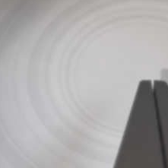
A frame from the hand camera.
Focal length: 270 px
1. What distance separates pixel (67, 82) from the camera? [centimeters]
13.9 centimeters from the camera.
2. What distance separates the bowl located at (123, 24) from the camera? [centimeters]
11.5 centimeters from the camera.
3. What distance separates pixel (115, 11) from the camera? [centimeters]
11.1 centimeters from the camera.
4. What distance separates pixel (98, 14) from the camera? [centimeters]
11.3 centimeters from the camera.
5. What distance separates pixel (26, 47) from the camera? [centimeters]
11.5 centimeters from the camera.
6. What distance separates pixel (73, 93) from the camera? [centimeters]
14.3 centimeters from the camera.
